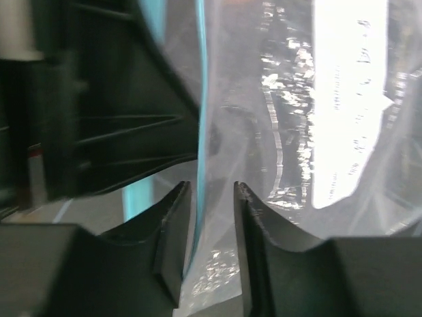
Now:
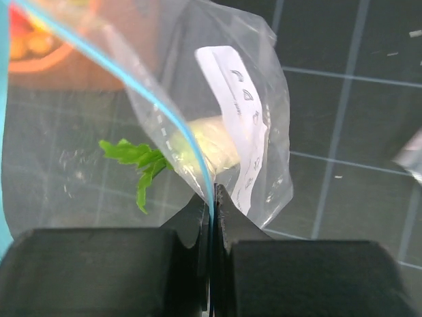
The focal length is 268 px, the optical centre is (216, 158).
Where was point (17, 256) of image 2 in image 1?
on the gripper
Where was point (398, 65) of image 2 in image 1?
out of view
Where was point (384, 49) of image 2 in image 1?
out of view
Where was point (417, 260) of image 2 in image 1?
out of view
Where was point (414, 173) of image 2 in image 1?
out of view
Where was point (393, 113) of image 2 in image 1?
out of view
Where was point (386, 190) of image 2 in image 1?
out of view
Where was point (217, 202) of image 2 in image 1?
on the gripper
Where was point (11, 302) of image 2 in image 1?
on the gripper
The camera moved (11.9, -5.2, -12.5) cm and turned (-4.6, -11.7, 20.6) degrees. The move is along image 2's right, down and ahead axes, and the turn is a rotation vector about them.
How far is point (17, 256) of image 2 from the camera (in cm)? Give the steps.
In image 1: it moves with the camera, so can't triangulate
Depth ≈ 3.2 cm
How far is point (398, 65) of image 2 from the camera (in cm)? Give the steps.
In image 1: out of view, so can't triangulate
Depth ≈ 32.6 cm
